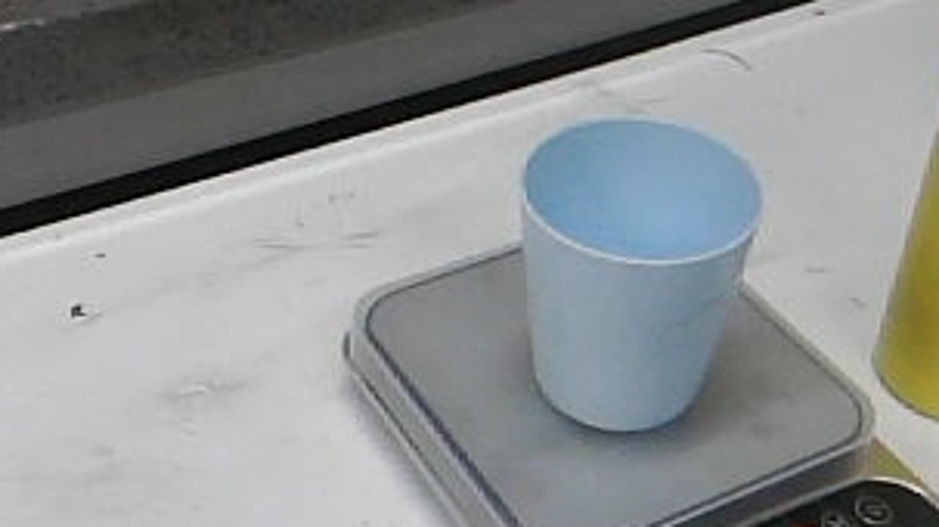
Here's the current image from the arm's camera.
gripper opening for the cup = 0.064 metres
